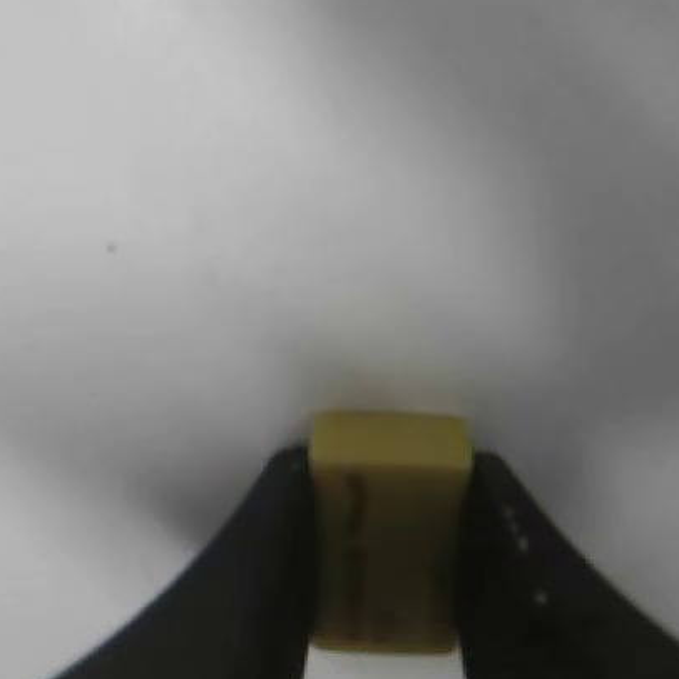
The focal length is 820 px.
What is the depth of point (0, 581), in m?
0.12
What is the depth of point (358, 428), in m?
0.11
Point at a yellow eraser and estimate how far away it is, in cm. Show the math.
Position in the image: (388, 527)
Edge pixels: (390, 412), (390, 653)
Size in the image = 653 - 412 = 241 px
Actual size ~ 3.4 cm
Distance = focal length * actual size / size in the image = 820 * 3.4 / 241 = 11.6 cm
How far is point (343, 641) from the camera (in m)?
0.12
